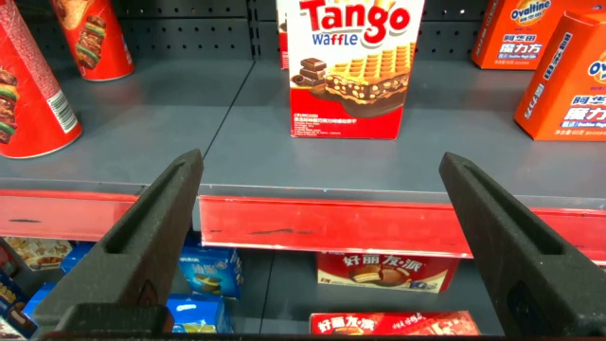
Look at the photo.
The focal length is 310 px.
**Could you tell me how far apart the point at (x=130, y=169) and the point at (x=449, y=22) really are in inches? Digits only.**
17.1

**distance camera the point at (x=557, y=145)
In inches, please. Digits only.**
10.7

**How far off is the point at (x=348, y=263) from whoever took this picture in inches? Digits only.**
22.9

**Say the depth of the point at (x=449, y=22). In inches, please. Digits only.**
16.8

